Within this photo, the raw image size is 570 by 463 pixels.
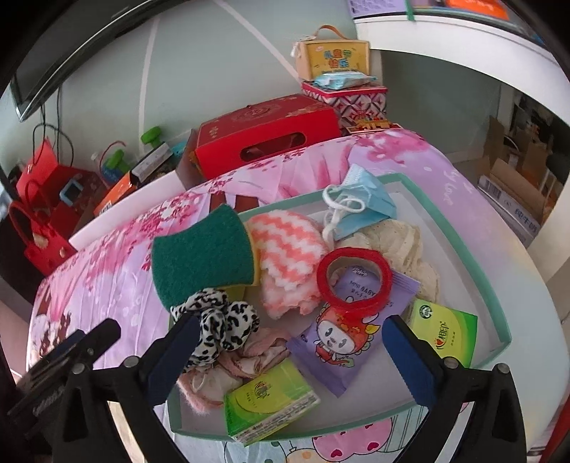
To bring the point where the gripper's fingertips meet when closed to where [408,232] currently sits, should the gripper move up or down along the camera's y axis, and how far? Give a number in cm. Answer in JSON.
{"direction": "up", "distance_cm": 5.2}

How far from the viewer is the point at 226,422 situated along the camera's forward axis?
10.9 cm

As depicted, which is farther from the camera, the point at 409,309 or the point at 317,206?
the point at 317,206

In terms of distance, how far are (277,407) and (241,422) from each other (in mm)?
27

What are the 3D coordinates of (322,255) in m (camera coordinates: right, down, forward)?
(0.028, 0.004, 0.176)

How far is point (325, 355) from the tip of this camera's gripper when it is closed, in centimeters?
5.2

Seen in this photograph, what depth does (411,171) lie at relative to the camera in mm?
285

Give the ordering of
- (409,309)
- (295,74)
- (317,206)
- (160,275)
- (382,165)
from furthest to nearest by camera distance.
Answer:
(295,74) → (382,165) → (317,206) → (160,275) → (409,309)

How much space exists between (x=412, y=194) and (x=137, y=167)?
53.5cm

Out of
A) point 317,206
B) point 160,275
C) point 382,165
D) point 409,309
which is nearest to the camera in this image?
point 409,309

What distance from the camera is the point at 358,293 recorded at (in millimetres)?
164

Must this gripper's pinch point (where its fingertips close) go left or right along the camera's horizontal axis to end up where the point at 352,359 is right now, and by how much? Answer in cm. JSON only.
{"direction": "right", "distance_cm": 4.4}

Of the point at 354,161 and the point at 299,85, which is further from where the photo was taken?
the point at 299,85

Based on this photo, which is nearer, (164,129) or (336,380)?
(336,380)

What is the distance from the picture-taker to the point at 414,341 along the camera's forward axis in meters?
0.07

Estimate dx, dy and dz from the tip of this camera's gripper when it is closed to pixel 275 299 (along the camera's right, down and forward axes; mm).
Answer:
(-12, 2, 42)

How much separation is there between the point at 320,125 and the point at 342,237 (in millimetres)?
376

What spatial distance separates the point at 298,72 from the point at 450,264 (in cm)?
68.3

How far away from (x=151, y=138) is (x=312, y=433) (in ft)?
2.46

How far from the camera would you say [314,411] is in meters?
0.14

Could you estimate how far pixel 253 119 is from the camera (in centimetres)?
46.0

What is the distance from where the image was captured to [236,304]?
0.16m

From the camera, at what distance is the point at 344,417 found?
0.13 metres

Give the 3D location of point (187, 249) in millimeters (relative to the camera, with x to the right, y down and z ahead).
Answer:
(-87, -1, 175)

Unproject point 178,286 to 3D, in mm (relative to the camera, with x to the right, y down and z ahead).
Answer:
(-93, 30, 168)

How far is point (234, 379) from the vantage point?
149 millimetres

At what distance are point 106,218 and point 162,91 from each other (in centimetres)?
42.0
